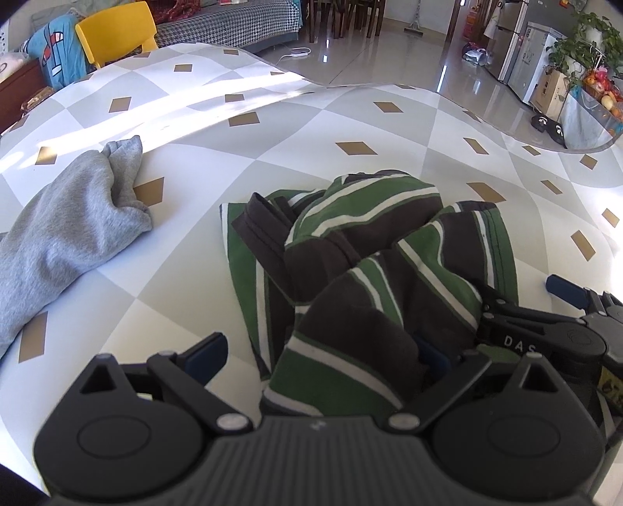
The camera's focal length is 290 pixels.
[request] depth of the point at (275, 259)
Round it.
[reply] 20 cm
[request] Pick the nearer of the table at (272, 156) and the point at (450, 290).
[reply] the point at (450, 290)
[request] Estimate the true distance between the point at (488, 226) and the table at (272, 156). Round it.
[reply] 23 cm
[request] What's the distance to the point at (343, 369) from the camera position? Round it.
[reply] 12 cm
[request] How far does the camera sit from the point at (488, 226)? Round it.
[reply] 20 cm
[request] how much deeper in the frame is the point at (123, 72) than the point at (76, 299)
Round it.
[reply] 25 cm
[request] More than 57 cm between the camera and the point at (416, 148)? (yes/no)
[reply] no
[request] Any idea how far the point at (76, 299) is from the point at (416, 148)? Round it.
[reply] 44 cm
